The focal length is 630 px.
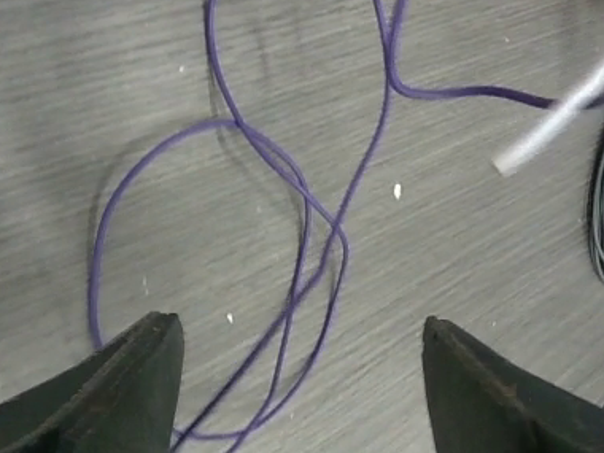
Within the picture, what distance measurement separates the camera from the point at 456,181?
0.835 ft

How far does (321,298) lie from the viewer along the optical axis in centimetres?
22.3

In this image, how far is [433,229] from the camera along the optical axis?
9.89 inches

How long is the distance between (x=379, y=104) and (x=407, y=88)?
15 millimetres

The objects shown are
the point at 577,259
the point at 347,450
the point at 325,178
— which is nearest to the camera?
the point at 325,178

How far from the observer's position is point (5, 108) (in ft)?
0.497

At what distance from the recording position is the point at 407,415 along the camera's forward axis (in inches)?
10.40

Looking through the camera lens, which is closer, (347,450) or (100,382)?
(100,382)

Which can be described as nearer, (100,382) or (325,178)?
(100,382)

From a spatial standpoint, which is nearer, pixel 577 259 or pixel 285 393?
pixel 285 393

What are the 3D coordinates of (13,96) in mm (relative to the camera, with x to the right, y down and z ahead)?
(-69, -31, 152)

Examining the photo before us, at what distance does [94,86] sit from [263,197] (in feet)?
0.202

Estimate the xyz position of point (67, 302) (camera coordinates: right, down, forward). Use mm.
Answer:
(-63, 21, 169)

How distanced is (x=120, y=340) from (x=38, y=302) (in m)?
0.056

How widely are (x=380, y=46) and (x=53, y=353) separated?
0.143 metres

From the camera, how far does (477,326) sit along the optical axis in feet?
0.923

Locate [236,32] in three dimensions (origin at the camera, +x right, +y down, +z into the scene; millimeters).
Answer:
(-19, -56, 184)

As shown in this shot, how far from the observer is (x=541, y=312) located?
0.312 metres

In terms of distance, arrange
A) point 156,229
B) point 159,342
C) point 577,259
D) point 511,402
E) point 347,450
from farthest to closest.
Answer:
point 577,259
point 347,450
point 156,229
point 159,342
point 511,402

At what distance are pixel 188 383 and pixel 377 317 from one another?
80 millimetres

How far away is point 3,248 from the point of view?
0.515ft

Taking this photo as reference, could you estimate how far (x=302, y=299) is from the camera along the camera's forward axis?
21.8 cm

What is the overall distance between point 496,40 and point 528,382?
0.622 ft
